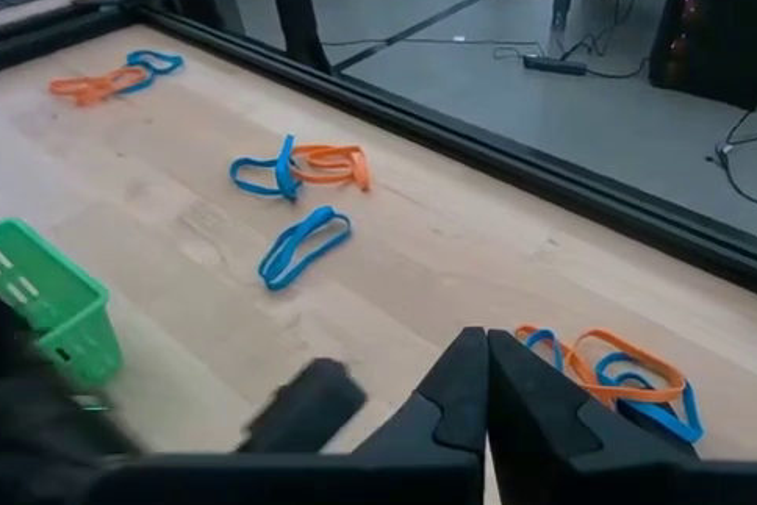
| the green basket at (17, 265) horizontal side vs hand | Left |
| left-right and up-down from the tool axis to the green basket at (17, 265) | Left: 27.2 cm and down: 5.5 cm |
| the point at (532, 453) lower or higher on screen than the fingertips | Lower |
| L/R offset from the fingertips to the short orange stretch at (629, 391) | Right: 8.4 cm |
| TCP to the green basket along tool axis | 19.1 cm |
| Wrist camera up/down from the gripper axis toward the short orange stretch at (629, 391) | Down |
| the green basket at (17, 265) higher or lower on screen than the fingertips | Higher |
